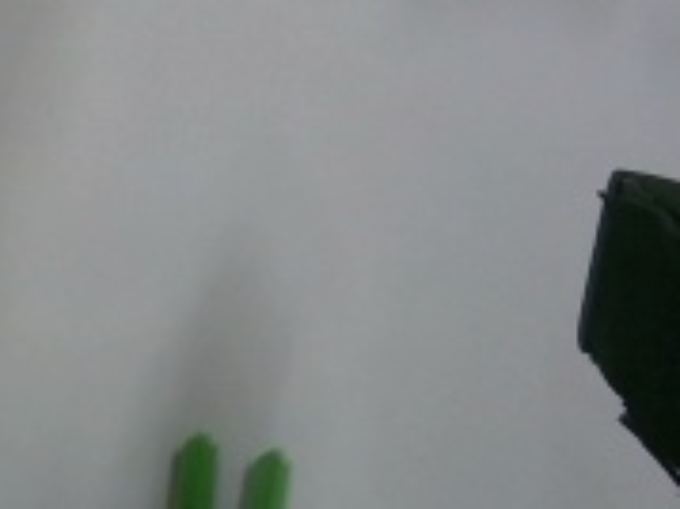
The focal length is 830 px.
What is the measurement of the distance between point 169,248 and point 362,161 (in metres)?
0.056

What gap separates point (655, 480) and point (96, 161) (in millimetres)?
143

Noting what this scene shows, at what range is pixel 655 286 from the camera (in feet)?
0.308

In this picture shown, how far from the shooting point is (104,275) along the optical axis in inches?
6.91

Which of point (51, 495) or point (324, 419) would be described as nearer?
point (51, 495)

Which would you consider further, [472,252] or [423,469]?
[472,252]

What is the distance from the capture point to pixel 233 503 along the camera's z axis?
0.164m

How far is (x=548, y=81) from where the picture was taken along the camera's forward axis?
0.795 ft

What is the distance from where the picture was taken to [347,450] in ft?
0.581

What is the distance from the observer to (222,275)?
7.27 inches

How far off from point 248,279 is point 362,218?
0.034m

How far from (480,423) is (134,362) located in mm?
76

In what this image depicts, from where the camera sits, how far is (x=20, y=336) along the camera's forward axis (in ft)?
0.538

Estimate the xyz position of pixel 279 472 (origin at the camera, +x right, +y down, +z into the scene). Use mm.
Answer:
(-13, 43, 168)

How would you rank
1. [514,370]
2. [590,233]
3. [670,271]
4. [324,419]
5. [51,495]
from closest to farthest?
[670,271]
[51,495]
[324,419]
[514,370]
[590,233]

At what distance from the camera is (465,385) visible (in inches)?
7.58

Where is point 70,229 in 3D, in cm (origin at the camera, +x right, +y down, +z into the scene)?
(-6.0, -0.5, 17.7)

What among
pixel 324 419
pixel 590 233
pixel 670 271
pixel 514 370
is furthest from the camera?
pixel 590 233

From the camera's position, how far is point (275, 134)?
0.206 metres

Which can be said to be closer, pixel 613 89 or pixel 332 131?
pixel 332 131

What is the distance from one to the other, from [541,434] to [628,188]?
106 mm

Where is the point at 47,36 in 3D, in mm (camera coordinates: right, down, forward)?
(-74, -55, 197)
